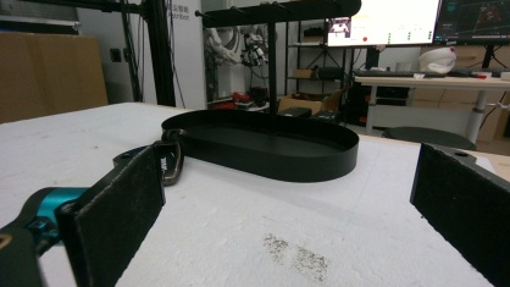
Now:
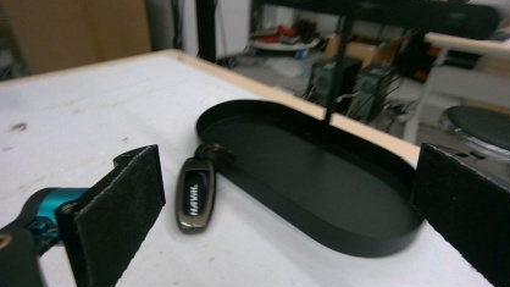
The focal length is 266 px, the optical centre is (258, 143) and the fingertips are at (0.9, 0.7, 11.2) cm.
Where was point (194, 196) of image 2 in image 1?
[164, 163]
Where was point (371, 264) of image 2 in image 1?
[318, 184]
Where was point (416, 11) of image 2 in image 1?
[311, 7]
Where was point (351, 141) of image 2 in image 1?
[296, 124]
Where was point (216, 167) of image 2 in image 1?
[182, 149]
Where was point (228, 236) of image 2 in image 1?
[196, 185]
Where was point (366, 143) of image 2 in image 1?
[308, 122]
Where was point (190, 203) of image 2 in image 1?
[161, 165]
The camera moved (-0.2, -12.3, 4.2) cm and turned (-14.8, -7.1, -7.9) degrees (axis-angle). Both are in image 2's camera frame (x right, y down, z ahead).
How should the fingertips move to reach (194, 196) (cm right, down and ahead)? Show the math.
Same point in image 1: (164, 163)
Lens distortion: small
Corrected for the turn = (164, 163) rotated by (14.8, 7.1, 7.9) degrees = (201, 84)
Disparity in y = 84 - 196 = -112 px
Pixels from centre = 84 - 143 = -59 px
Depth = (focal length * move down - pixels from centre * move ahead) / disparity = (266 * (-12.3) - (-59) * 4.2) / (-112) = (-3271.8 - (-247.8)) / (-112) = -3024 / (-112) = 27.0 cm
Right of the camera = (x - centre x) * depth / focal length = (194 - 258) * 27.0 / 266 = -6.5 cm
Down from the camera = (y - centre y) * depth / focal length = (196 - 143) * 27.0 / 266 = 5.4 cm
Offset = (right, down, depth) - fingertips = (-6.5, 5.4, 27.0) - (0.9, 0.7, 11.2) = (-7.4, 4.7, 15.8) cm
If I closed now, would that point be between the fingertips? no
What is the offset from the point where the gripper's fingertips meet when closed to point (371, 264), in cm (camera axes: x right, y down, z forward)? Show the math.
Same point in image 1: (318, 184)
Lens distortion: small
Corrected for the turn = (318, 184) rotated by (14.8, 7.1, 7.9) degrees = (351, 126)
Disparity in y = 126 - 264 = -138 px
Pixels from centre = 126 - 143 = -17 px
Depth = (focal length * move down - pixels from centre * move ahead) / disparity = (266 * (-12.3) - (-17) * 4.2) / (-138) = (-3271.8 - (-71.4)) / (-138) = -3200.4 / (-138) = 23.2 cm
Right of the camera ≈ 10.0 cm
Down from the camera ≈ 10.6 cm
Offset = (right, down, depth) - fingertips = (10.0, 10.6, 23.2) - (0.9, 0.7, 11.2) = (9.1, 9.9, 12.0) cm
If I closed now, would that point be between the fingertips? no
